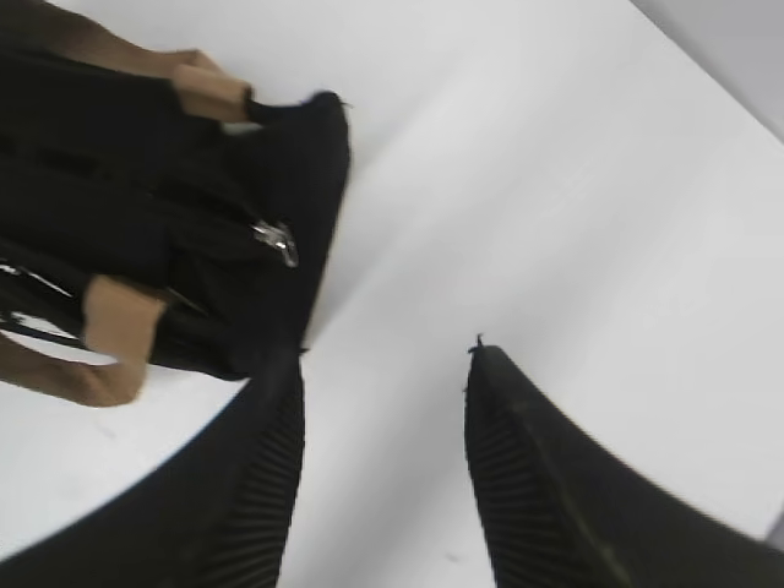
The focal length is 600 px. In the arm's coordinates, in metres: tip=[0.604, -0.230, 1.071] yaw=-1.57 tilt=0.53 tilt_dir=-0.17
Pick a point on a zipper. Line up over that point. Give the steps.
Zipper: at (278, 240)
Where the gripper would land: (339, 350)
Gap right in the image ≈ -0.036 m
Gap up in the image ≈ 0.062 m
Image right, in the arm's axes = (cos(yaw), sin(yaw)) = (cos(-1.57), sin(-1.57)) = (0.001, -1.000)
Image up, in the arm's axes = (-sin(yaw), cos(yaw)) = (1.000, 0.001)
Move = gap right × image right + gap up × image up = -0.036 × (0.001, -1.000) + 0.062 × (1.000, 0.001) = (0.062, 0.036) m
New position = tip + move = (0.604, -0.230) + (0.062, 0.036) = (0.666, -0.194) m
Distance to move = √(0.062² + 0.036²) = 0.072 m
Already lined up (within 0.02 m)? 0.072 ≥ 0.02, so no
